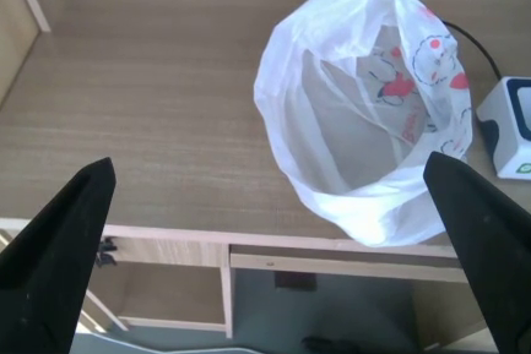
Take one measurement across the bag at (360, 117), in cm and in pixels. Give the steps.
Actual span: about 23.8 cm
Edges: (272, 148), (466, 82)
Apparent span = sqrt((466 - 272)^2 + (148 - 82)^2) = 205 px
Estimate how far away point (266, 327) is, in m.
1.08
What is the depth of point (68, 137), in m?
0.50
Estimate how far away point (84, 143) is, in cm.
49.9
